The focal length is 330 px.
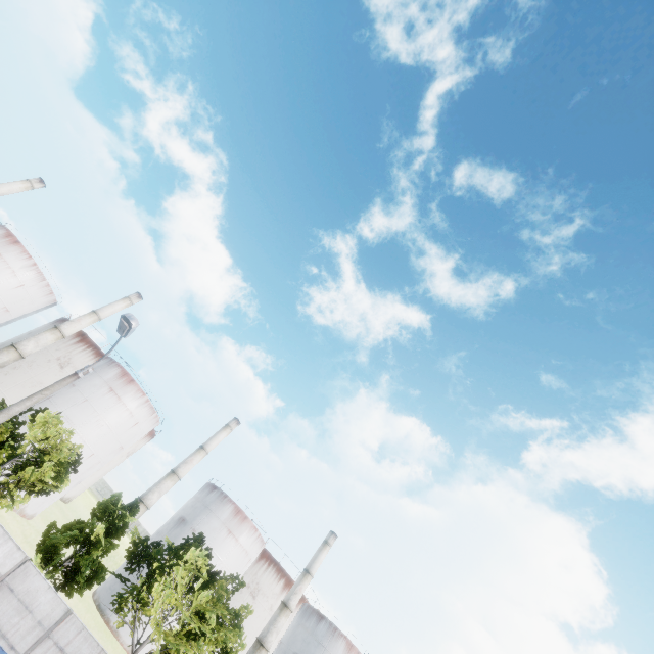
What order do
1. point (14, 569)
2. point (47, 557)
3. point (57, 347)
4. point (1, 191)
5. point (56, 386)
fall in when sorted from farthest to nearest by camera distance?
point (57, 347) > point (1, 191) > point (47, 557) > point (14, 569) > point (56, 386)

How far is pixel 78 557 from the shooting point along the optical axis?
18703mm

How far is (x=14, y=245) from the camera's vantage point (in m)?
45.2

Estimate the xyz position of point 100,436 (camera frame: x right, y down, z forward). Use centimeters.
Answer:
(-2940, 1427, 4247)

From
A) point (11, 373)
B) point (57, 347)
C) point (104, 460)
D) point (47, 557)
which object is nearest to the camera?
point (47, 557)

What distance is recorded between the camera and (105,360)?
47344 mm

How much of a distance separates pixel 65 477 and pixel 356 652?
50.0 metres

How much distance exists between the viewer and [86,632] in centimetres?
1464

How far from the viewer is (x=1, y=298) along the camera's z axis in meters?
44.4

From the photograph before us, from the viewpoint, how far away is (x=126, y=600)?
19016 millimetres

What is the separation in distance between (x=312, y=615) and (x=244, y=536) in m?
17.7

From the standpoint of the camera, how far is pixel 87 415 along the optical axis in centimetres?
4172

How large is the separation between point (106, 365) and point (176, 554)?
3495 centimetres

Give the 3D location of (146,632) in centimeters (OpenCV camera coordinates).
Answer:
(-2018, 3414, 3659)

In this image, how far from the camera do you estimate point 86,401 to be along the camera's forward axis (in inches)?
1665

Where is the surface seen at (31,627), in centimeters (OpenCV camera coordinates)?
(-1261, 1283, 1394)

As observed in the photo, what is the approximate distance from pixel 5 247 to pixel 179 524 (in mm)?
44547

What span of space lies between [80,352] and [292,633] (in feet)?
235

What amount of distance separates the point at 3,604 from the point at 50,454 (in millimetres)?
7307

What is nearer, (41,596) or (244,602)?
(41,596)

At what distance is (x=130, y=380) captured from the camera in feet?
150

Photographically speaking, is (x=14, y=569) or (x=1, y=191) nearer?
(x=14, y=569)

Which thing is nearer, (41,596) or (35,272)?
(41,596)
